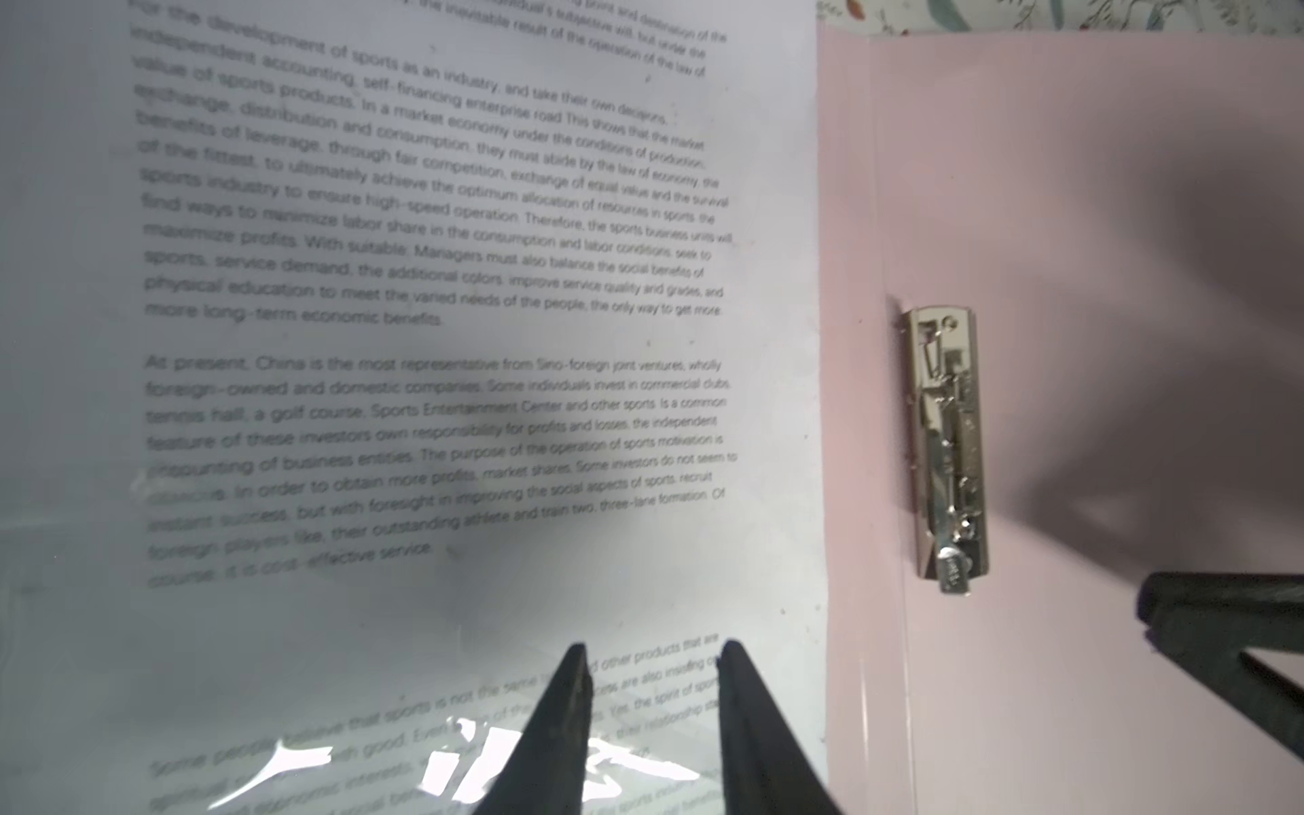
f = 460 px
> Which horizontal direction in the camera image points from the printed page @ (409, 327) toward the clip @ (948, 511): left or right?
right
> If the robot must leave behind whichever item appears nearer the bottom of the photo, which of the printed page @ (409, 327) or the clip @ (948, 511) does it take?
the printed page
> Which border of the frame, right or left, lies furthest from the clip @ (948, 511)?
left
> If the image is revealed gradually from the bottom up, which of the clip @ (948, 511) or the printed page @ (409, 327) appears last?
the printed page
